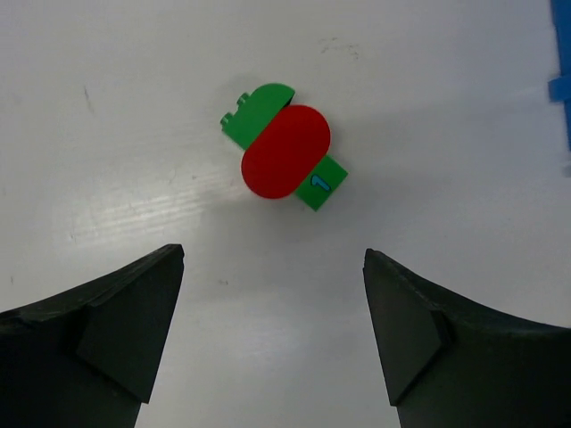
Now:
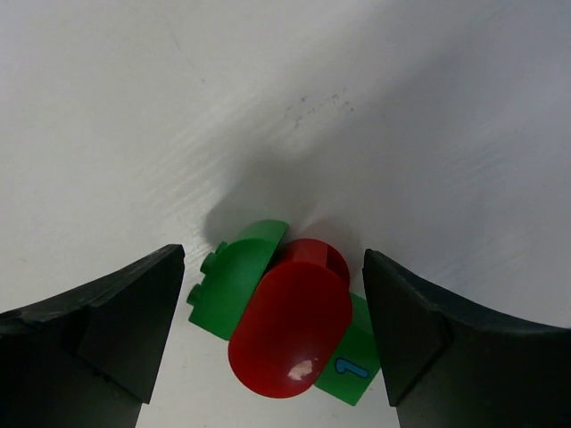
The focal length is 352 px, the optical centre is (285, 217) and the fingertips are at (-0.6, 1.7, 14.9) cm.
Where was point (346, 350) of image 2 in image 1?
[320, 170]
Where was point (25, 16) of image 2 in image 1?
out of view
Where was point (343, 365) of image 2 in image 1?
[316, 180]
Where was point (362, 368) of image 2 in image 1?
[326, 184]
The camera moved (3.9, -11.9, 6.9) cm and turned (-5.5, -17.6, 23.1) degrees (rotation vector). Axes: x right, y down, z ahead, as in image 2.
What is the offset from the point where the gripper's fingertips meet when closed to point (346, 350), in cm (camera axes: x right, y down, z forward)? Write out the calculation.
Match in image 1: (320, 170)
Lens distortion: small
Without the rotation = (320, 170) rotated by (5.5, 17.6, -23.1) degrees = (404, 97)
Parallax in y = 97 - 350 = -253 px
Pixels from centre = 97 - 217 = -120 px
Depth = (focal length * move down - pixels from centre * move ahead) / parallax = (352 * (-11.9) - (-120) * 6.9) / (-253) = (-4188.8 - (-828)) / (-253) = -3360.8 / (-253) = 13.3 cm
Right of the camera = (x - centre x) * depth / focal length = (346 - 285) * 13.3 / 352 = 2.3 cm
Down from the camera = (y - centre y) * depth / focal length = (350 - 217) * 13.3 / 352 = 5.0 cm
From the fingertips = (right, down, depth) - fingertips = (2.3, 5.0, 13.3) - (-0.6, 1.7, 14.9) = (2.9, 3.3, -1.6) cm
Between the fingers? maybe
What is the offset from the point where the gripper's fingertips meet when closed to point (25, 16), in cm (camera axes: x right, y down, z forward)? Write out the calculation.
Match in image 1: out of view, so can't triangulate
Depth by eye ≈ 15.9 cm
Right of the camera ≈ -11.9 cm
Down from the camera ≈ -9.2 cm
From the fingertips = (right, down, depth) - fingertips = (-11.9, -9.2, 15.9) - (-0.6, 1.7, 14.9) = (-11.3, -10.9, 1.0) cm
Between the fingers? no
